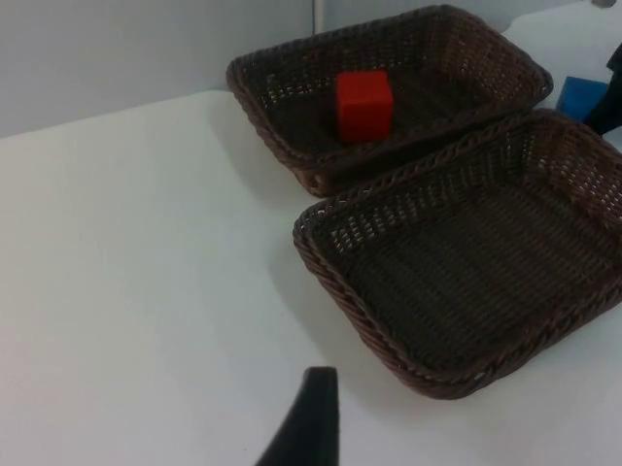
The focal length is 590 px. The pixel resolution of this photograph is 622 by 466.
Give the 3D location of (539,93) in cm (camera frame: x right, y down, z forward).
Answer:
(21.6, -14.5, 57.6)

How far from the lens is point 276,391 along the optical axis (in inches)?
17.62

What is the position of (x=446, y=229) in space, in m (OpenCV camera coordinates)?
(0.118, -0.013, 0.533)

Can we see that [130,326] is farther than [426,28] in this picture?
No

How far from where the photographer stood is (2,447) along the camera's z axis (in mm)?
422

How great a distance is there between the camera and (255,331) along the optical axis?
1.583 feet

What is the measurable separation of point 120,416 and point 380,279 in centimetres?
22.7

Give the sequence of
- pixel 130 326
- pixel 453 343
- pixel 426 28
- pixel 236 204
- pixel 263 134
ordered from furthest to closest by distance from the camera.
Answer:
pixel 426 28 > pixel 236 204 > pixel 263 134 > pixel 130 326 > pixel 453 343

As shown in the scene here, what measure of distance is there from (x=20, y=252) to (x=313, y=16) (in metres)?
0.402

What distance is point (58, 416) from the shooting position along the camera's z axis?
1.434 ft

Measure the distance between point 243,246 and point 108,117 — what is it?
0.252 meters

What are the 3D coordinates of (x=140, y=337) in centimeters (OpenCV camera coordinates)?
(-14.0, 7.5, 48.0)

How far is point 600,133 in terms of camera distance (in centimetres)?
57.3

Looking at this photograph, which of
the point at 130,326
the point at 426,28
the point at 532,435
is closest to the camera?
the point at 532,435

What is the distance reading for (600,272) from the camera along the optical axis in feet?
1.643

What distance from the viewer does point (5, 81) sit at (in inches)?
23.70

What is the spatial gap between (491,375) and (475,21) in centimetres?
43.1

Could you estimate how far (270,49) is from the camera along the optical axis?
2.058 ft

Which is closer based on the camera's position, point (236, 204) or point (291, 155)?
point (291, 155)

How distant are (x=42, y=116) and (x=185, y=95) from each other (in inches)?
6.05

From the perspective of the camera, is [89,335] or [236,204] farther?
[236,204]

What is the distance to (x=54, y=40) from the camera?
1.942ft

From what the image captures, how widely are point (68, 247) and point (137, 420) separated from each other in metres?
0.192
